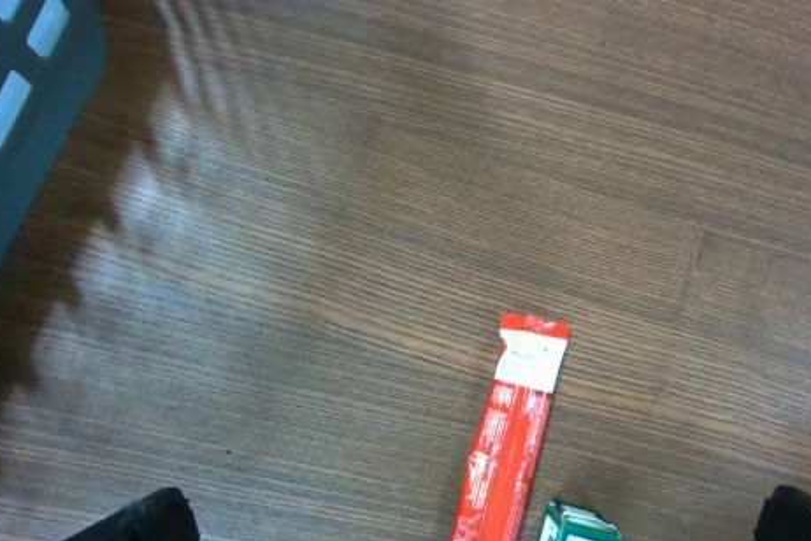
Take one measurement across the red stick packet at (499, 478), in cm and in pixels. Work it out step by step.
Actual span: about 2.8 cm
Edge pixels: (465, 470), (528, 486)
Apparent span = sqrt((528 - 465)^2 + (486 - 470)^2) = 65 px
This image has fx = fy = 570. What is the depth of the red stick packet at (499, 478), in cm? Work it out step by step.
Depth = focal length * actual span / apparent span = 570 * 2.8 / 65 = 24.6 cm
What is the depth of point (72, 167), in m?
0.242
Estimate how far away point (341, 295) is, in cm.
25.2
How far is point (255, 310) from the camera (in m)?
0.247
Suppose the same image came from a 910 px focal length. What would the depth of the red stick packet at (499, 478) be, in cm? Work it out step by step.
Depth = focal length * actual span / apparent span = 910 * 2.8 / 65 = 39.2 cm
